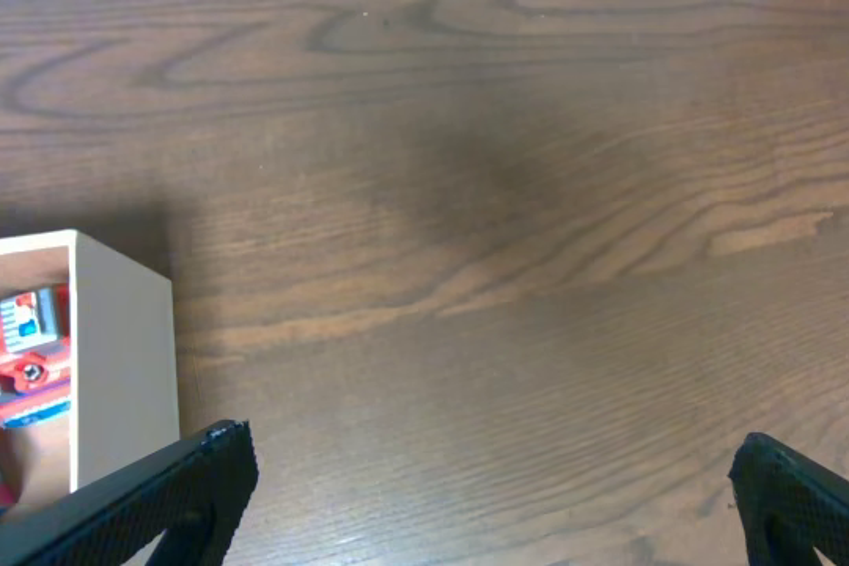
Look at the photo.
To grab the toy at (30, 337), do I steer left or right? Answer: left
Along the gripper's forward direction, how far do the fingertips have left to the toy at (30, 337) (mm)? Answer: 158
